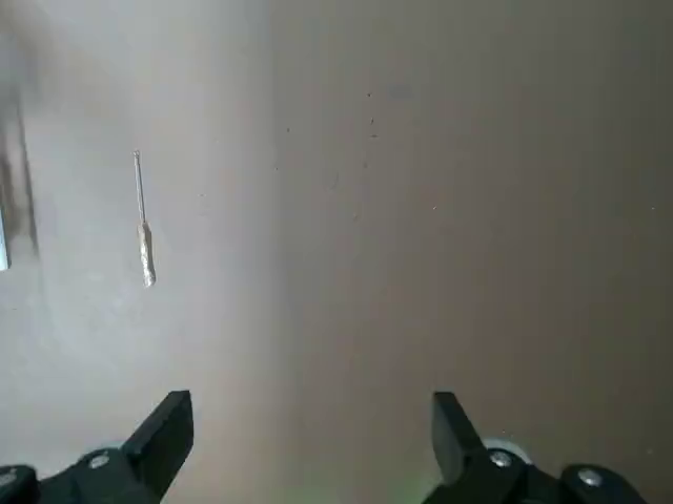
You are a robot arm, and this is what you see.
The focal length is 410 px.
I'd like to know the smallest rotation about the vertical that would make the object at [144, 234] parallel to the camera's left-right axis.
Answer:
approx. 88 deg
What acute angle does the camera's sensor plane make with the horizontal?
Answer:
approx. 9 deg
